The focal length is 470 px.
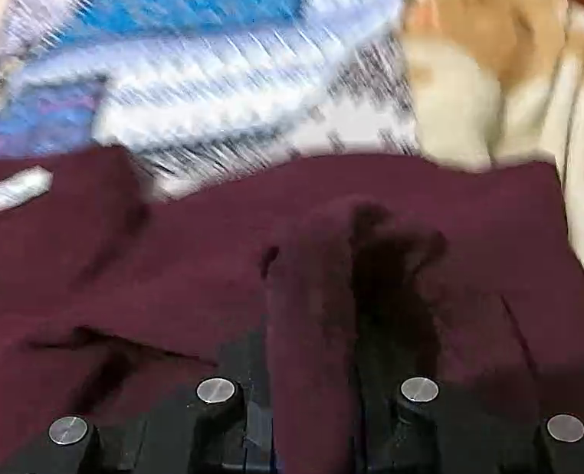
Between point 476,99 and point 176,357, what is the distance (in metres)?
0.155

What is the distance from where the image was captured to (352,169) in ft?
0.597

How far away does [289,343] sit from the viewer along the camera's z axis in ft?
0.287

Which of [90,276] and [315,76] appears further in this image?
[315,76]

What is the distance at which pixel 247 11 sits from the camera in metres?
0.351

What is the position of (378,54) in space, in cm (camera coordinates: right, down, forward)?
(4.2, -8.8, 21.6)

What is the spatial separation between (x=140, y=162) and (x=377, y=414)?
253 millimetres

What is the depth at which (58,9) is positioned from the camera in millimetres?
466

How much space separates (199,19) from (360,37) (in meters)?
0.146

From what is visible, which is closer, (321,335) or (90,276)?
(321,335)

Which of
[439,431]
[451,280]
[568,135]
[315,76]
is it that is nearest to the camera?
[439,431]

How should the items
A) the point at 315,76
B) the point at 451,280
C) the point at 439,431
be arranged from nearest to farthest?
1. the point at 439,431
2. the point at 451,280
3. the point at 315,76

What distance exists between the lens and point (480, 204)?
0.468 feet

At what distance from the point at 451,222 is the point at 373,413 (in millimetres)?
76

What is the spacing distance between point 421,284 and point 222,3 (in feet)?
1.109

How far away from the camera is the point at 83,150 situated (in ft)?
0.892

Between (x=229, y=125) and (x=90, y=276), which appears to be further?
(x=229, y=125)

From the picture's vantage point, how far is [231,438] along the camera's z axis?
0.251 ft

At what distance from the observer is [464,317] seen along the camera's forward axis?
0.365 feet

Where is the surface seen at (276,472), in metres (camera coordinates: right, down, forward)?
(-0.003, 0.039, 0.071)

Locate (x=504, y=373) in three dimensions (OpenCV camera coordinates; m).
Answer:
(0.050, 0.034, 0.102)

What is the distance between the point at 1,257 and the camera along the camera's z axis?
0.847 feet

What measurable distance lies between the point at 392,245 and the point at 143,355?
10.5 cm
